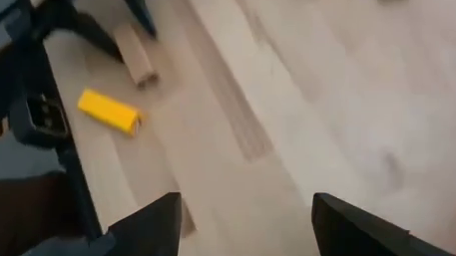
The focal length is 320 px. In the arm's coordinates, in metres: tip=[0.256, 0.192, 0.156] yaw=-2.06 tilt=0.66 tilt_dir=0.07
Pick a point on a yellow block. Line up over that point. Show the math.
Yellow block: pixel (112, 112)
Going straight down, the gripper lands at: (310, 208)
Error right in the picture: about -0.184 m
Error up in the picture: about 0.094 m
Picture right, in the arm's axes = (cos(yaw), sin(yaw)) = (cos(-2.06), sin(-2.06)) = (-0.470, -0.883)
Picture up, in the arm's axes = (-sin(yaw), cos(yaw)) = (0.883, -0.470)
Move = error right * picture right + error up * picture up = -0.184 * (-0.470, -0.883) + 0.094 * (0.883, -0.470) = (0.169, 0.118) m
Goal = tip + move = (0.256, 0.192) + (0.169, 0.118) = (0.425, 0.310) m
Length of the move = sqrt(0.169^2 + 0.118^2) = 0.206 m
Lined up to begin with (within 0.02 m)? 0.206 >= 0.02, so no
